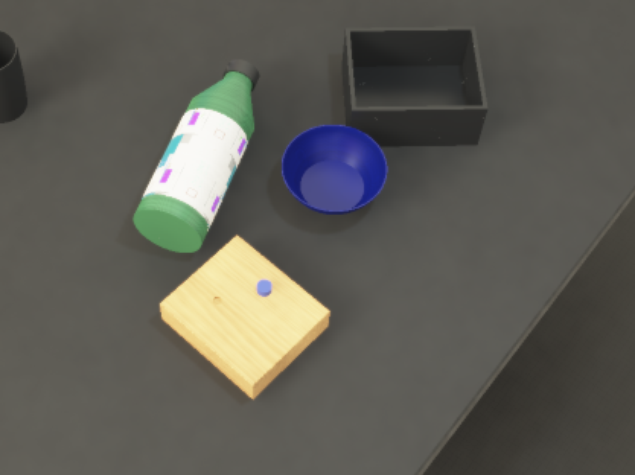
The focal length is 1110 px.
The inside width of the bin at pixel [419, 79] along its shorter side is 8.5 cm.
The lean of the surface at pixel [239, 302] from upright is 90°.
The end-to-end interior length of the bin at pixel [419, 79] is 10.8 cm.
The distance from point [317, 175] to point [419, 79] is 14.5 cm.
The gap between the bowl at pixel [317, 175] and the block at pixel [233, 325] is 5.6 cm.
